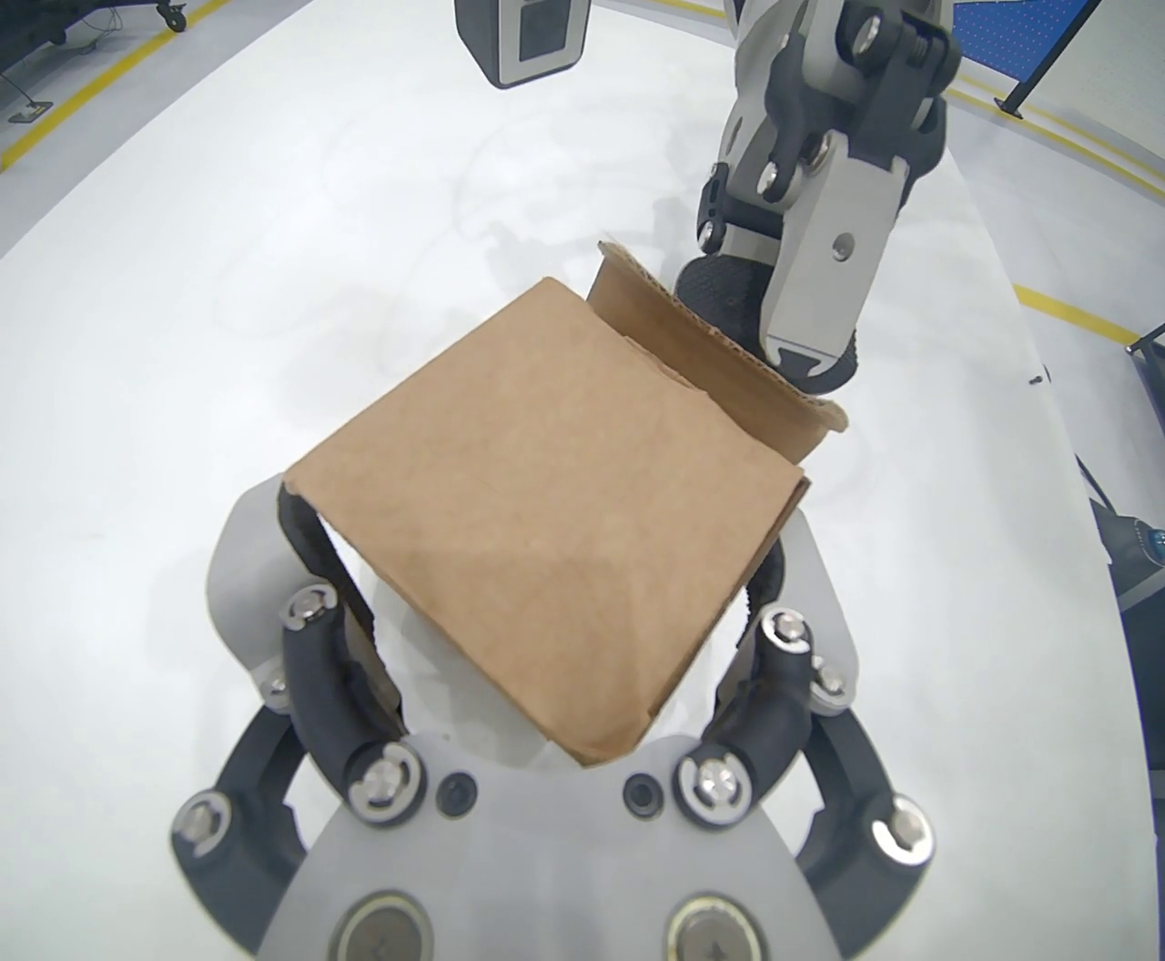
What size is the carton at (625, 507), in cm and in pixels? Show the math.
Actual size ≈ 8.5 cm
Endpoints: (456, 343), (727, 605)
Size in the image = √((727 − 456)² + (605 − 343)²) = 377 px
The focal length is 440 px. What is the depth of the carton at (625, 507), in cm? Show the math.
Distance from the camera = focal length × actual size / size in the image = 440 × 8.5 / 377 = 9.9 cm
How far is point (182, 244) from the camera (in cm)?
20.3
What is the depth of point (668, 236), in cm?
25.7
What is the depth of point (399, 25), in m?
0.323
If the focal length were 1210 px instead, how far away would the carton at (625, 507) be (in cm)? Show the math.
Distance from the camera = focal length × actual size / size in the image = 1210 × 8.5 / 377 = 27.3 cm
